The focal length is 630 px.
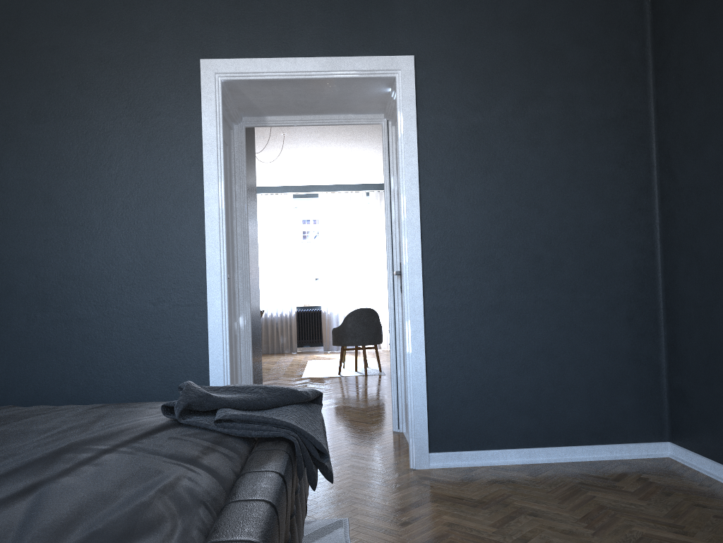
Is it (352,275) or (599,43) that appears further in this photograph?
(352,275)

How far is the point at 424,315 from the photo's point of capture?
3.47 metres

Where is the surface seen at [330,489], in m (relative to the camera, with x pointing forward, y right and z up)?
(3.11, -0.15, -1.03)

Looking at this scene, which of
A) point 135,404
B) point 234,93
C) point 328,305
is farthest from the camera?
point 328,305

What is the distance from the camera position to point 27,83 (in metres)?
3.40

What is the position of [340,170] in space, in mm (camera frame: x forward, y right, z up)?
(10211, -340, 1804)

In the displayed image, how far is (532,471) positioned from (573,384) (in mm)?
544

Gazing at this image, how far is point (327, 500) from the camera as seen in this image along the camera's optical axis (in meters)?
2.95

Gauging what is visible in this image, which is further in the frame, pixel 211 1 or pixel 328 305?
pixel 328 305

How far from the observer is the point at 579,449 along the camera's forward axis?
3477mm

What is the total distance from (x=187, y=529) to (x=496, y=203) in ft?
9.05

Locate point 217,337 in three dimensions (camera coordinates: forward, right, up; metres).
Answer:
(3.38, -0.78, -0.30)

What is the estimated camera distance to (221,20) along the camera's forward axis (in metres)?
3.46

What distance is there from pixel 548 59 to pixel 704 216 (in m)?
1.21

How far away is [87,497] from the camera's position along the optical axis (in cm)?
116

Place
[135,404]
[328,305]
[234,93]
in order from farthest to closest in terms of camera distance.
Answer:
[328,305] > [234,93] > [135,404]

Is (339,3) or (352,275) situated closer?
(339,3)

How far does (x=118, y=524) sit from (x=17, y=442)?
0.68 metres

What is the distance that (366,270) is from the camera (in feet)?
35.8

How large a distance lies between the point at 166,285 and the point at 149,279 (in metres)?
0.10

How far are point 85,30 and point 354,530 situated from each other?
2936 millimetres

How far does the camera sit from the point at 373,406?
5.37 meters

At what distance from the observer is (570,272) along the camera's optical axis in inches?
138
